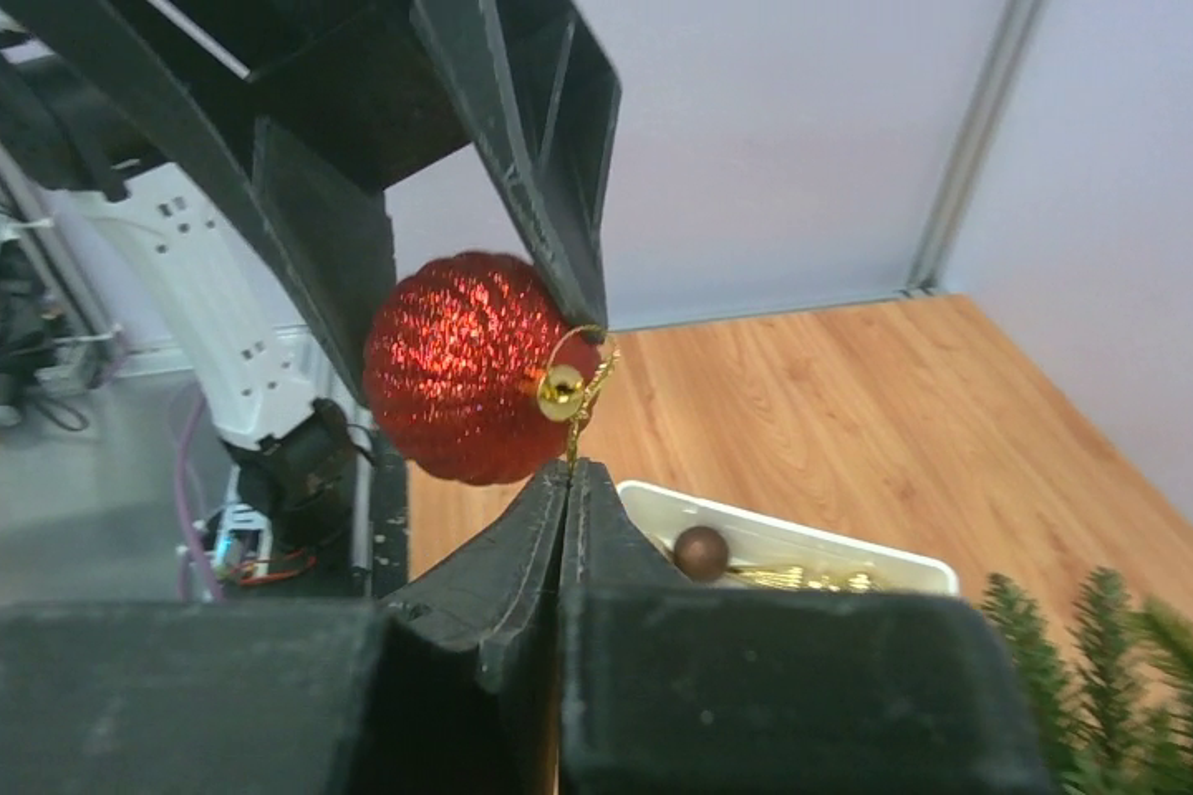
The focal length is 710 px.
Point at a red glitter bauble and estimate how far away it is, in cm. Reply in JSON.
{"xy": [471, 327], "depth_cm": 15.2}
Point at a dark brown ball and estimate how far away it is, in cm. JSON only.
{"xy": [701, 545], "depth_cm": 57.6}
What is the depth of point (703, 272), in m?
0.912
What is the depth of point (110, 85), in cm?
15.9
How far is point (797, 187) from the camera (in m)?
0.855
